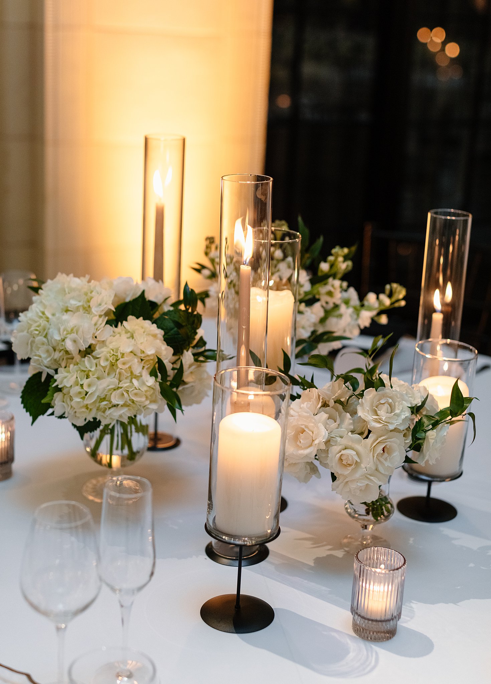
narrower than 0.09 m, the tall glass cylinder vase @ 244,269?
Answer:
yes
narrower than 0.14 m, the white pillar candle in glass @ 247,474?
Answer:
yes
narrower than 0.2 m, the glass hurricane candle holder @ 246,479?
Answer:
yes
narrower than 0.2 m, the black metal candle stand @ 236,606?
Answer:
yes
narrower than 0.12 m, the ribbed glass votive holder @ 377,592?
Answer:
yes
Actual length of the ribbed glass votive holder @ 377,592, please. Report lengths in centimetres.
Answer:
11.0
